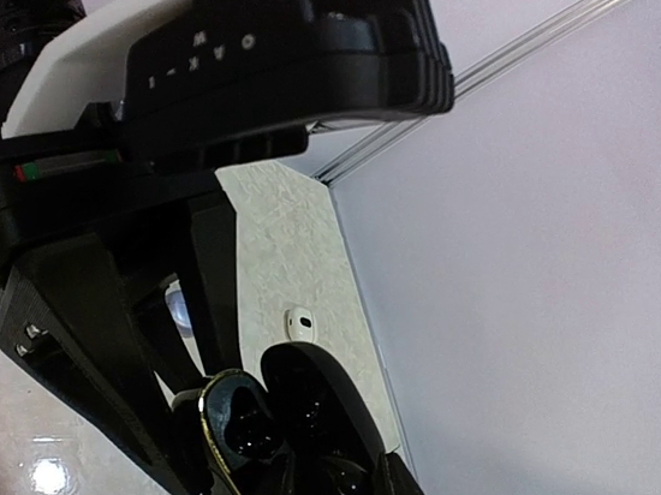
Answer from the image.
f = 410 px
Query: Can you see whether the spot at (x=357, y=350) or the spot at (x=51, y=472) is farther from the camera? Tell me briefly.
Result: It would be the spot at (x=357, y=350).
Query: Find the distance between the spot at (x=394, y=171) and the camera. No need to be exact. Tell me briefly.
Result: Somewhere near 772 mm.
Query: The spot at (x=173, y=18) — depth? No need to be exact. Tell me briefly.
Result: Approximately 57 mm.
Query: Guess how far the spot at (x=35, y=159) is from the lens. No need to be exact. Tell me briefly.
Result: Maybe 76 mm.
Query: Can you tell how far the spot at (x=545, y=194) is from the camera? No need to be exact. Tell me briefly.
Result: 582 mm from the camera.
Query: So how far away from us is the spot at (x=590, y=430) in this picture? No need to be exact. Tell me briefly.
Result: Looks like 458 mm.
